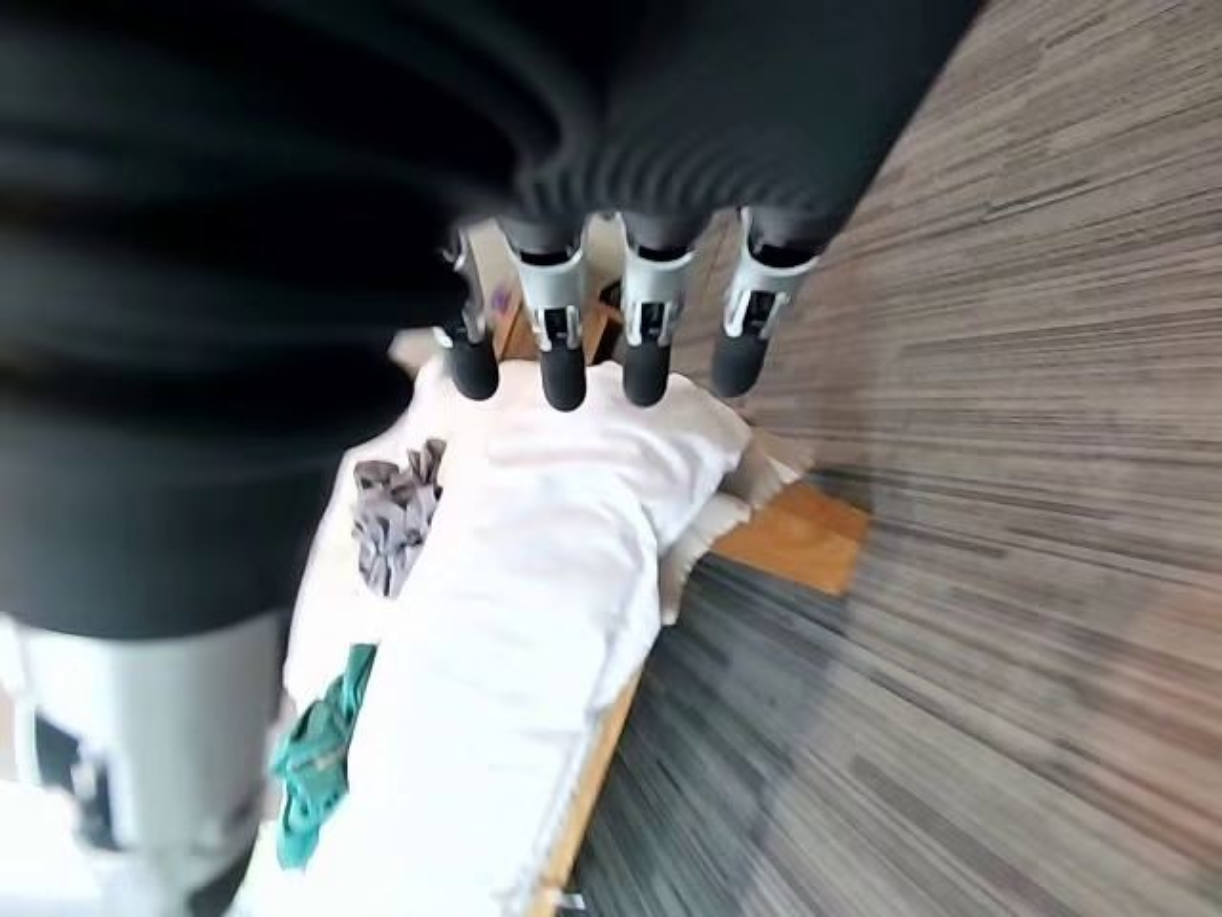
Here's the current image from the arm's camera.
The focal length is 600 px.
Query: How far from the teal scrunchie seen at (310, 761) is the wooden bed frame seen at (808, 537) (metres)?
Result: 0.660
